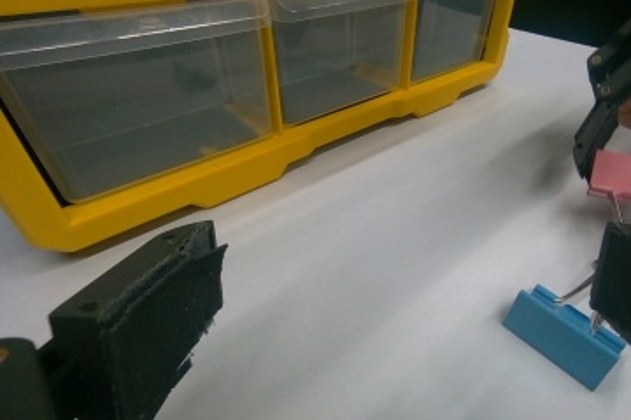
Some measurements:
> Is the blue clip seen at (547, 324) too wide relative to a 1 centimeter gripper opening? (yes/no)
Yes
> Direction in the image for moving the blue clip seen at (547, 324) to the yellow organiser seen at (170, 97)? Answer up or down.
Up
> In this wrist-camera shot, is the blue clip seen at (547, 324) to the right or the left of the yellow organiser seen at (170, 97)?
Right
